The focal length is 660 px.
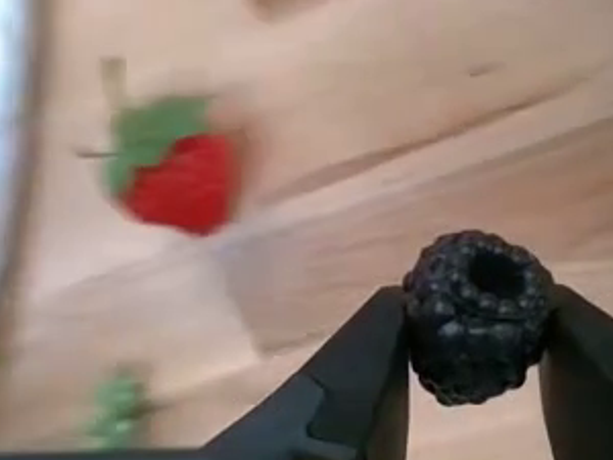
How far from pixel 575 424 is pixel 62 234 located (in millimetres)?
181

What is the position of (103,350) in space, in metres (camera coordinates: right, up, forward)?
(-0.065, -0.039, 0.231)

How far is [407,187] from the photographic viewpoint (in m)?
0.187

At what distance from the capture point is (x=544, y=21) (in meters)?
0.164

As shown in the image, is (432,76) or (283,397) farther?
(432,76)

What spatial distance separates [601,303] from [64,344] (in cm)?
17.2

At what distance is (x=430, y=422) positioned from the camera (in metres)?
0.206

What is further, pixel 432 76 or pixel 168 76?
pixel 168 76

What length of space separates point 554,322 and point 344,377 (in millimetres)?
35

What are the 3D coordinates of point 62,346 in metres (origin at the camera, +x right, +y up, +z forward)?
(-0.078, -0.038, 0.235)

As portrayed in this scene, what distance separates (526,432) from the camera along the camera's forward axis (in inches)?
7.79

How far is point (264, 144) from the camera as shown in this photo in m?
0.196

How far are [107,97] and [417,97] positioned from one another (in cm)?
9.2

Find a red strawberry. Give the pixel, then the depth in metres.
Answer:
(178,174), 0.177 metres

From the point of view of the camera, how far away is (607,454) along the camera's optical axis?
0.070 metres

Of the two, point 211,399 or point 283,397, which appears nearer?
point 283,397

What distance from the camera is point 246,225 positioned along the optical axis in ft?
0.672

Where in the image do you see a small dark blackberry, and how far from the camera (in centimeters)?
(475, 315), 9.4 centimeters

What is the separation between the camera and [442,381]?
97 mm
